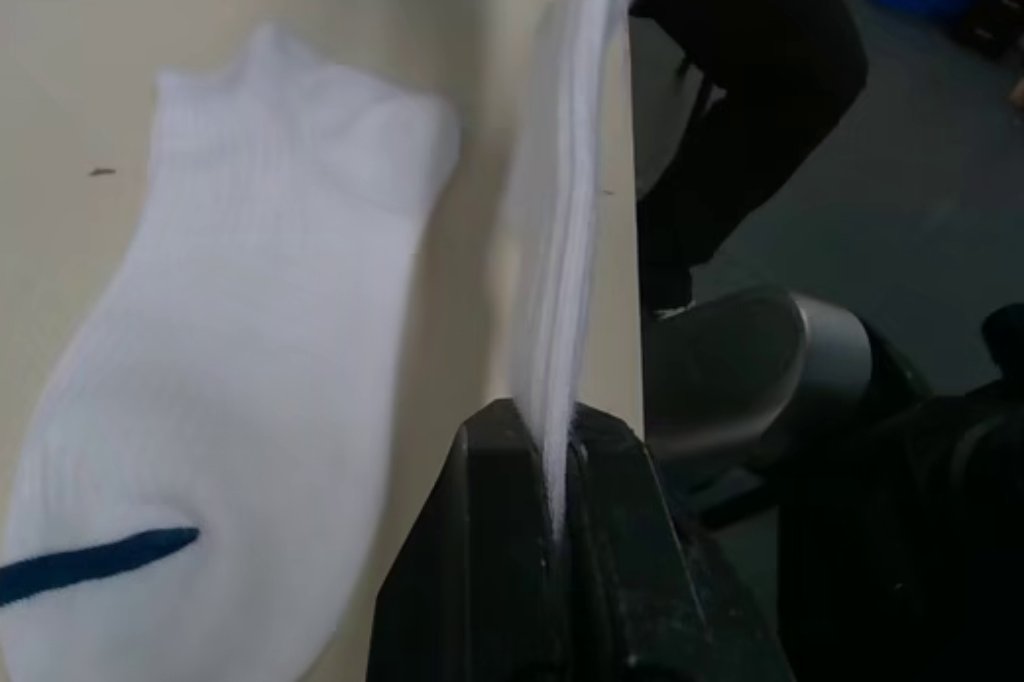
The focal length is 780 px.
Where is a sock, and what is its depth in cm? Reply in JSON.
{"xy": [197, 496], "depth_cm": 17.0}
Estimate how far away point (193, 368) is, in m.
0.189
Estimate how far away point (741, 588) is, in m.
0.063
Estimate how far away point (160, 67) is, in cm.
25.3
